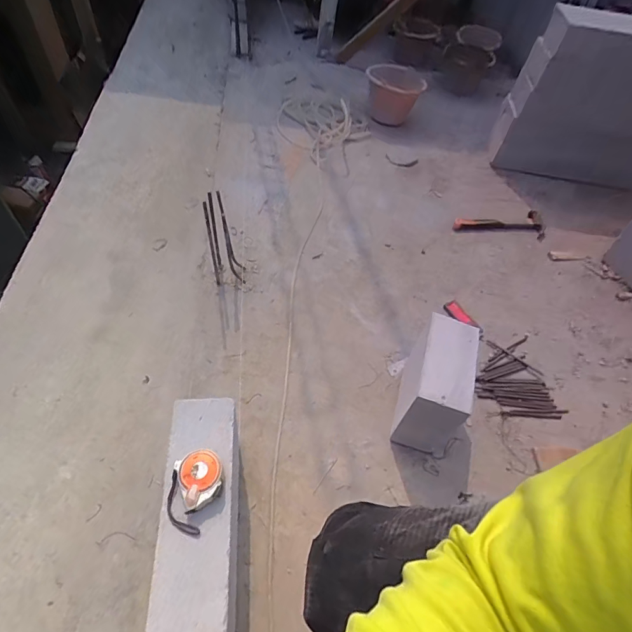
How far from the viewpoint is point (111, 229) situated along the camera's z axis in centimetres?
132.4

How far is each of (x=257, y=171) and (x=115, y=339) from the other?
0.812 meters

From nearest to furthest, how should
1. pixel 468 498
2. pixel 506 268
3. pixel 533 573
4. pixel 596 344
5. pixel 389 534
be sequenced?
pixel 533 573 < pixel 389 534 < pixel 468 498 < pixel 596 344 < pixel 506 268

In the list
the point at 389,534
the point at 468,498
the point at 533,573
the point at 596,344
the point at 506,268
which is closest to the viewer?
the point at 533,573

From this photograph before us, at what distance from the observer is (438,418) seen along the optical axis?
2.463 ft

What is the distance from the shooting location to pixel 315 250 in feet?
4.078

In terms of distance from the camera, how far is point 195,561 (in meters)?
0.564

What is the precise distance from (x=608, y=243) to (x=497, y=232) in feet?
1.163

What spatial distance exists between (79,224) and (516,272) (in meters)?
1.385

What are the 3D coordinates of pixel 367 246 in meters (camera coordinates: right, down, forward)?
(0.159, -0.214, 1.263)

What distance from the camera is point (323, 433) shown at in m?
0.892

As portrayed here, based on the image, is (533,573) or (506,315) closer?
(533,573)

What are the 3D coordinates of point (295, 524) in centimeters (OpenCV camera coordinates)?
(-3.9, 39.7, 78.4)

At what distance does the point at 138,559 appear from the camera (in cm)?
75.1

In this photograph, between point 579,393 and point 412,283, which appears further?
point 412,283

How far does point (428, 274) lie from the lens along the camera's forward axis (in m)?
1.223

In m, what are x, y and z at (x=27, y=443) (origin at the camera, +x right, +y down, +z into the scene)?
(-0.610, 0.270, 0.873)

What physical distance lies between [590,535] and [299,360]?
82.2 centimetres

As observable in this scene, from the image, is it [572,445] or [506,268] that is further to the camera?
[506,268]

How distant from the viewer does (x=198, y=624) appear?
1.723ft

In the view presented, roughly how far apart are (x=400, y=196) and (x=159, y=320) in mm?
905

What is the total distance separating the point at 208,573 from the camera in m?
0.558

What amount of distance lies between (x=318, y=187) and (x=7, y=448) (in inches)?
45.65
